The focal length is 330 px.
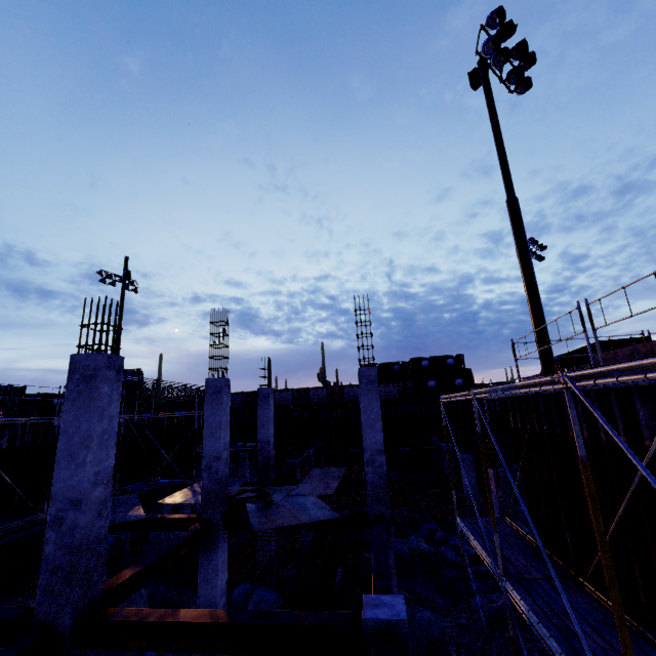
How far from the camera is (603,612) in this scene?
5.75m

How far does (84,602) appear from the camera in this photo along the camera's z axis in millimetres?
5203

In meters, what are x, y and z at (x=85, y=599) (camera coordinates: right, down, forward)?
(-3.86, 4.32, 5.23)

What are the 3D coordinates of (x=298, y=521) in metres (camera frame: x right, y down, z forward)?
(-0.80, 5.28, 8.96)

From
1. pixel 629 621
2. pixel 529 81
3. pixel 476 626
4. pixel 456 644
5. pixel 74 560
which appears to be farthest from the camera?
pixel 529 81

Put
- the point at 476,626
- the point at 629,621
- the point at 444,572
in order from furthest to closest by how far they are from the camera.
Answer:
the point at 444,572, the point at 476,626, the point at 629,621

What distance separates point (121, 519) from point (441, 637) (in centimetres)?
988

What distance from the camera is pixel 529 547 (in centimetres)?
843

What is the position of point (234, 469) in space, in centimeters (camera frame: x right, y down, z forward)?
(-936, 1416, 3272)

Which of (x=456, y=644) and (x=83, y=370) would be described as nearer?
(x=83, y=370)

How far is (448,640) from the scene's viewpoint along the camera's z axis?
8391 mm

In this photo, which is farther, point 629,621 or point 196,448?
point 196,448

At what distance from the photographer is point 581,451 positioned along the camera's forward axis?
392cm

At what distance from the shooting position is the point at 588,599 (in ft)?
20.2

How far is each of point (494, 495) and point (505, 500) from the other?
437 mm

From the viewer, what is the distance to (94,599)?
17.7ft

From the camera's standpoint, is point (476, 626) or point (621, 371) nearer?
point (621, 371)

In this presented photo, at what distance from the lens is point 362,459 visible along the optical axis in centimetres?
3259

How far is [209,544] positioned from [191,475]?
2023 cm

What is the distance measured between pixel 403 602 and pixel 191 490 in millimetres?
11479

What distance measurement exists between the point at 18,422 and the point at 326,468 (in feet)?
46.3

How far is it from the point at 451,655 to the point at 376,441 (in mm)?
5172

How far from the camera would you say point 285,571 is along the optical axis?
623 inches
